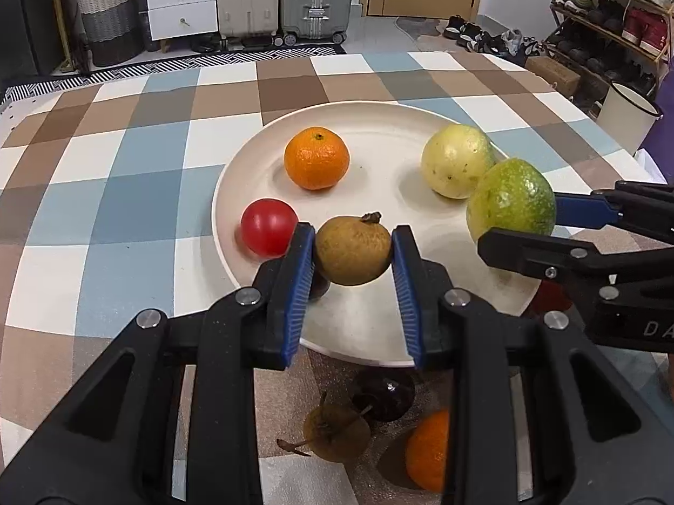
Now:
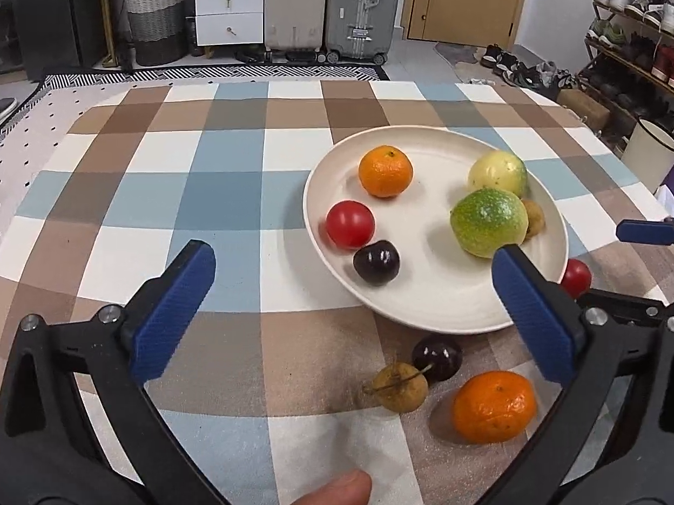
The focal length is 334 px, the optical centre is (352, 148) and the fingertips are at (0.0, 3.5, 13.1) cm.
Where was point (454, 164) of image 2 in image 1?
[406, 143]
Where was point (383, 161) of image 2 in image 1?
[308, 147]
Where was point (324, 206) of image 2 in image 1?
[240, 207]
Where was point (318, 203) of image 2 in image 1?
[235, 203]
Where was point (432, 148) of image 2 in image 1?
[379, 126]
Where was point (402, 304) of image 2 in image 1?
[332, 329]
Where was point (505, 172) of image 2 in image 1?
[466, 150]
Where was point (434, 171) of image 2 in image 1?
[381, 153]
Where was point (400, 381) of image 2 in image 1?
[331, 429]
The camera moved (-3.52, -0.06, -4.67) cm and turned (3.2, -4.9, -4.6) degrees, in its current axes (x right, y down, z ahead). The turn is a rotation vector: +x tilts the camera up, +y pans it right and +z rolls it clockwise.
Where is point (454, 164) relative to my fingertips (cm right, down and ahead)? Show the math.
Same point in image 1: (406, 143)
Lens distortion: too large to triangulate
Estimated depth ≈ 32.8 cm
Right of the camera ≈ 10.3 cm
Down from the camera ≈ 1.7 cm
From the fingertips = (right, down, depth) − fingertips = (10.3, 1.7, 32.8) − (0.0, 3.5, 13.1) = (10.3, -1.8, 19.7) cm
Between the fingers? no
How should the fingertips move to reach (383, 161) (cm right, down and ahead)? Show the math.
Same point in image 1: (308, 147)
Lens distortion: small
Without the rotation = (308, 147) rotated by (-3.2, 4.9, 4.6) degrees = (336, 163)
Disparity in x = 336 − 383 = -47 px
Pixels from centre = 336 − 352 = -16 px
Depth = (focal length × move right − pixels from centre × move ahead) / disparity = (334 × (-3.52) − (-16) × (-4.67)) / (-47) = (-1175.68 − 74.72) / (-47) = -1250.4 / (-47) = 26.6 cm
Right of the camera = (x − centre x) × depth / focal length = (383 − 352) × 26.6 / 334 = 2.5 cm
Down from the camera = (y − centre y) × depth / focal length = (161 − 148) × 26.6 / 334 = 1.0 cm
From the fingertips = (right, down, depth) − fingertips = (2.5, 1.0, 26.6) − (0.0, 3.5, 13.1) = (2.5, -2.5, 13.5) cm
Between the fingers? no
